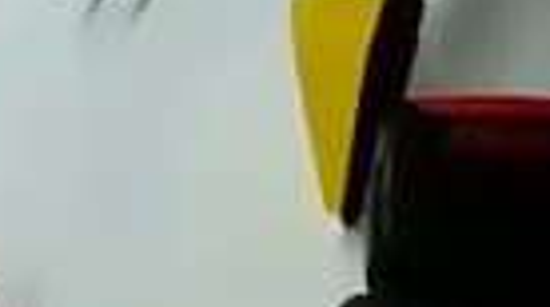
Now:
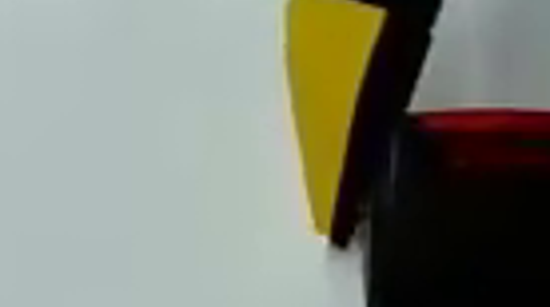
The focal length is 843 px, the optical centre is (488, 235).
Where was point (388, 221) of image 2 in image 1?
moved
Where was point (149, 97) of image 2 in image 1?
out of view
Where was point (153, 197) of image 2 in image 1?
out of view
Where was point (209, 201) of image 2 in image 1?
out of view
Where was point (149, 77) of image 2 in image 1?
out of view
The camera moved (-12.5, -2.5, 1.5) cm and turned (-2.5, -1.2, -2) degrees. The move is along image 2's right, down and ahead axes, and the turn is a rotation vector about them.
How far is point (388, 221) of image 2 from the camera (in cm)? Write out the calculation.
Same point in image 1: it moved, so can't triangulate
Depth: about 14.5 cm
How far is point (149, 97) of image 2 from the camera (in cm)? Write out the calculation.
Same point in image 1: out of view, so can't triangulate
Depth: about 19.9 cm
